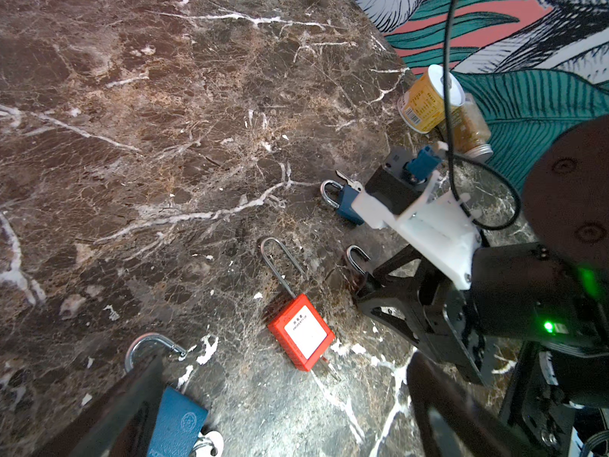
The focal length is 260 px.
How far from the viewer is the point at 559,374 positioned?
342 millimetres

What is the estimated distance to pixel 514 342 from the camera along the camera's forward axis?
0.365 m

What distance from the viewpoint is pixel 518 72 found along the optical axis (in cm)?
48.4

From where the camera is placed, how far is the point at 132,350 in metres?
0.173

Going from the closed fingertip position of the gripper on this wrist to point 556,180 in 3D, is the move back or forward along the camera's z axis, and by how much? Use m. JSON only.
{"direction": "forward", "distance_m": 0.018}

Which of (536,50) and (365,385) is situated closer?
(365,385)

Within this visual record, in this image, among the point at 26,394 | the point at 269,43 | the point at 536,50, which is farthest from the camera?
the point at 536,50

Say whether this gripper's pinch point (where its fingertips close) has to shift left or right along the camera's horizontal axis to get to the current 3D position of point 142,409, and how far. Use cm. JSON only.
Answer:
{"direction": "left", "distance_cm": 4.3}

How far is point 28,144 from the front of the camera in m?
0.188

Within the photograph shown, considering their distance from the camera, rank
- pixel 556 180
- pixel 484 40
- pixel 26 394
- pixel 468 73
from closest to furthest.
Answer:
pixel 556 180 → pixel 26 394 → pixel 484 40 → pixel 468 73

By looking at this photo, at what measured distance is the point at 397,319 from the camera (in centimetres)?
24.4

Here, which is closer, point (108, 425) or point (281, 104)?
point (108, 425)

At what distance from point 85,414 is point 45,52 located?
316mm

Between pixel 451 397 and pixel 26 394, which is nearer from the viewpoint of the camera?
pixel 451 397

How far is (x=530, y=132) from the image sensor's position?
1.682ft

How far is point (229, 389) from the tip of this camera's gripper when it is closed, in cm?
13.3

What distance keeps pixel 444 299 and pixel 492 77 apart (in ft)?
1.721

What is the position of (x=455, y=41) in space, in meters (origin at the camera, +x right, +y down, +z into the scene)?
(0.294, -0.344, 0.520)

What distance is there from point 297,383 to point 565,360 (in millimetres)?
333

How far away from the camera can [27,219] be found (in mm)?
173

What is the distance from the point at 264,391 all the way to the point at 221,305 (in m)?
0.073

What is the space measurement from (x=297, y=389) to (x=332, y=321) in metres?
0.065

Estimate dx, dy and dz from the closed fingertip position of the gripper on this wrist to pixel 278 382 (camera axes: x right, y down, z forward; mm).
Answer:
(-13, 72, 121)

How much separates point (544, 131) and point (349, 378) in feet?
1.808

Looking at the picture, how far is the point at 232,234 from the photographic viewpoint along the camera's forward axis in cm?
24.1

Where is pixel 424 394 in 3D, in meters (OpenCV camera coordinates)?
(0.039, 0.051, 0.090)

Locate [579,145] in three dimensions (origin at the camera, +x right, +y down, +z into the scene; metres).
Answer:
(0.108, -0.031, 0.111)
